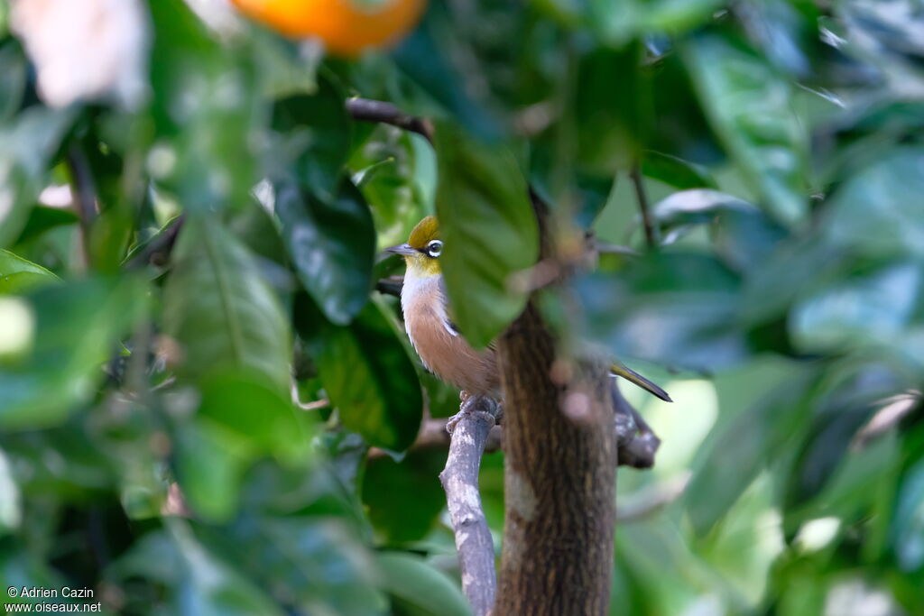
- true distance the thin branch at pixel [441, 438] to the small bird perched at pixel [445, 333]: 0.09 m
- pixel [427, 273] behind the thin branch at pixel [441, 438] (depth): 0.12 m
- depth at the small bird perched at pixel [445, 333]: 0.56 m
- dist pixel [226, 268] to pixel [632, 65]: 0.07 m
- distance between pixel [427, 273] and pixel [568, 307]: 0.35 m
